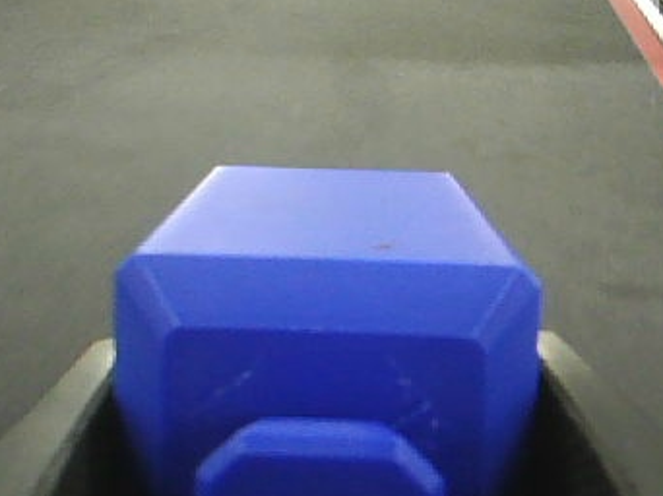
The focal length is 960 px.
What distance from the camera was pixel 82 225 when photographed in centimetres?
64.1

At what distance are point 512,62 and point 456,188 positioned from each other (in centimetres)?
82.7

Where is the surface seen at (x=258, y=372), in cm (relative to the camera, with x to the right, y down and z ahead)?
(-0.7, 1.2, 9.5)

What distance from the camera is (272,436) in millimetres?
92

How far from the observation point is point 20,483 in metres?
0.090

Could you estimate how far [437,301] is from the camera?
9.8cm

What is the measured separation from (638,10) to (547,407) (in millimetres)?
1090

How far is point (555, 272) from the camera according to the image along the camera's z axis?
60.5cm

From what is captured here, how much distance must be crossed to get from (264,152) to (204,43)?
0.895 ft

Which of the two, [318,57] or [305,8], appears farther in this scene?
[305,8]

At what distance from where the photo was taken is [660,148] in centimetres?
77.1

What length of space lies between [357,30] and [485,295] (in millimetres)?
950

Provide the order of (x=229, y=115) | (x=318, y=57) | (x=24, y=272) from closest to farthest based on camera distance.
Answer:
(x=24, y=272), (x=229, y=115), (x=318, y=57)

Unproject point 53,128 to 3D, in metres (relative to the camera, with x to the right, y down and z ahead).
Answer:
(-0.227, -0.097, 0.776)

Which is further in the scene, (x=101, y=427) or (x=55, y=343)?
(x=55, y=343)

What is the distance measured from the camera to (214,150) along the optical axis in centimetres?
74.9

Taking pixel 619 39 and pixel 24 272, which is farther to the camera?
pixel 619 39

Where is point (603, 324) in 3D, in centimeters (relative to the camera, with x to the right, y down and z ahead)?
(15.7, 4.4, 56.3)

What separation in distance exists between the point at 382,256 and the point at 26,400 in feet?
1.415

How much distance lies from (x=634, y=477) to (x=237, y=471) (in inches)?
1.43

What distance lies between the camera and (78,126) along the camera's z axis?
777mm

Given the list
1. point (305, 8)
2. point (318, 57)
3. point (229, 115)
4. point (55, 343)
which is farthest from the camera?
point (305, 8)

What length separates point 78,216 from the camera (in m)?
0.653
